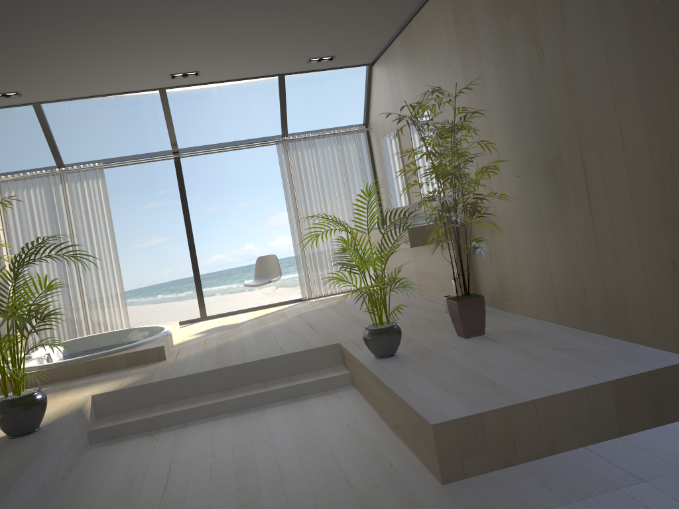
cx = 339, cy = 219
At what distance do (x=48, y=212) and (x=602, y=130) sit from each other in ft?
20.0

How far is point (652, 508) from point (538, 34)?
2663mm

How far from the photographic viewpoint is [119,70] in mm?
5762

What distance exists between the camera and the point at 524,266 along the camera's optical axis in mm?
4291

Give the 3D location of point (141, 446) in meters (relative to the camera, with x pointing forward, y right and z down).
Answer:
(3.72, -1.25, 1.44)

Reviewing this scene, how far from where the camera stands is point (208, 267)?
17315 millimetres

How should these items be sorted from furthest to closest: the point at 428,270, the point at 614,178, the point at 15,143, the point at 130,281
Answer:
the point at 130,281 → the point at 15,143 → the point at 428,270 → the point at 614,178

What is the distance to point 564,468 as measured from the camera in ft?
8.16

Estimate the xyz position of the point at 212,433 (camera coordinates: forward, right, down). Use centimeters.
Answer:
(373, -81, 136)

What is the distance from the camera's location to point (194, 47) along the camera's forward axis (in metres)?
5.46

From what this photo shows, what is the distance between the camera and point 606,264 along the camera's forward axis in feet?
11.0

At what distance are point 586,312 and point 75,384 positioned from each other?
3.86 metres

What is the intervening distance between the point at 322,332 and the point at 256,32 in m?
2.76

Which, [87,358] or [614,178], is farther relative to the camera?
[87,358]

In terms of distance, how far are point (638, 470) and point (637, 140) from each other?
1.55 metres

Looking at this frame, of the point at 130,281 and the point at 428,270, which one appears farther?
the point at 130,281

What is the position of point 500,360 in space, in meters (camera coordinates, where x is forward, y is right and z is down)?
(3.33, 0.91, 0.80)

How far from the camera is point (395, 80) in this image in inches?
252

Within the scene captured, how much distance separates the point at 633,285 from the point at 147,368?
3.70 m

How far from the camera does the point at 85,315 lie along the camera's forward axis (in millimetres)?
6898

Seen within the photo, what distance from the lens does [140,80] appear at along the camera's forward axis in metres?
6.21

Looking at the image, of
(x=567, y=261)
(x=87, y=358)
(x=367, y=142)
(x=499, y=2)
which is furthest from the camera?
(x=367, y=142)

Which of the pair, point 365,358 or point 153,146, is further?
point 153,146
